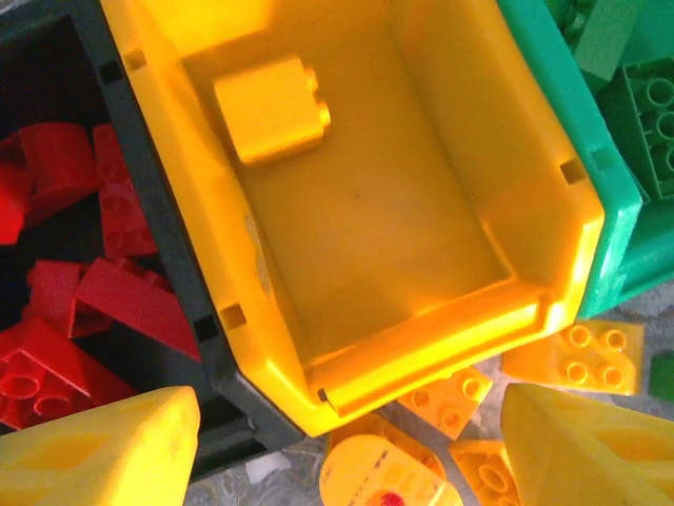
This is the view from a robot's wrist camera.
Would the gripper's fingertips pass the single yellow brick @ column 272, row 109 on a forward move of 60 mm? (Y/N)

N

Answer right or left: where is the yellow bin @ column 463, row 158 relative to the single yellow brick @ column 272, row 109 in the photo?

right

